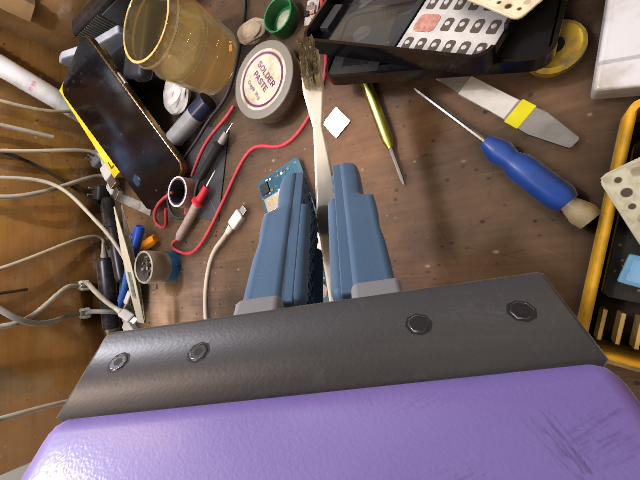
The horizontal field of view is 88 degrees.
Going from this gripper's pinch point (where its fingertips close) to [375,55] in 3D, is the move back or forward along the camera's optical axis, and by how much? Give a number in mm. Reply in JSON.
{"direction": "forward", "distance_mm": 38}

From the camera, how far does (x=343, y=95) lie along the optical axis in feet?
0.76

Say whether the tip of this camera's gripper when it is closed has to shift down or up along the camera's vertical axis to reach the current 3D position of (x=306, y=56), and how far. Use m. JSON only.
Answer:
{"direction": "up", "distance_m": 0.069}

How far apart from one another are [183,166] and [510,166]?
27.0 centimetres

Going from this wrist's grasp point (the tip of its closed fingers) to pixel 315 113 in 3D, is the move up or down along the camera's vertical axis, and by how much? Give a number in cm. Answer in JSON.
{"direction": "up", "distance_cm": 4.2}

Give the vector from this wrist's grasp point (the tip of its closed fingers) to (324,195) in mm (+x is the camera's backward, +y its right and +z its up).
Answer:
(-5, 0, 1)

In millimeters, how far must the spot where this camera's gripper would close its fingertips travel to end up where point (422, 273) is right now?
87

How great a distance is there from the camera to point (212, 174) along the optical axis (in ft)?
0.95

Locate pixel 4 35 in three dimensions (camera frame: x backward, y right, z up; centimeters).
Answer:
(-35.7, -34.1, 22.1)

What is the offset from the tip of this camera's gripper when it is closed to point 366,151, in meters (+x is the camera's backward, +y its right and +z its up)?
(-0.070, 0.029, 0.039)

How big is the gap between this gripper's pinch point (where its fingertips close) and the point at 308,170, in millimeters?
101

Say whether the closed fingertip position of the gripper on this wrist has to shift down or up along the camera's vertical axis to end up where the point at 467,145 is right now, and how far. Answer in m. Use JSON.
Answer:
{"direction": "up", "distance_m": 0.033}

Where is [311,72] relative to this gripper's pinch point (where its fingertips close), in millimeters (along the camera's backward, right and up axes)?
(-7, -6, 60)

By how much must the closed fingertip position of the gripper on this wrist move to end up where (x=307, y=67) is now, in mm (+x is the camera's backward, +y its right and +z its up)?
(-7, -8, 63)

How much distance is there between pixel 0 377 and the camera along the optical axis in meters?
0.32

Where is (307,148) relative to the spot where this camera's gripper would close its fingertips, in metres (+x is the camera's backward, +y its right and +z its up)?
(-0.096, -0.011, 0.048)

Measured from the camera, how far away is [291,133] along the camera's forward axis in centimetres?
25.7

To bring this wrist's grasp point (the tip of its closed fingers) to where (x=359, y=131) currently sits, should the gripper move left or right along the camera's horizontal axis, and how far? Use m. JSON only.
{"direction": "right", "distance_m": 0.025}

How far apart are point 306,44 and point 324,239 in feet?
0.32
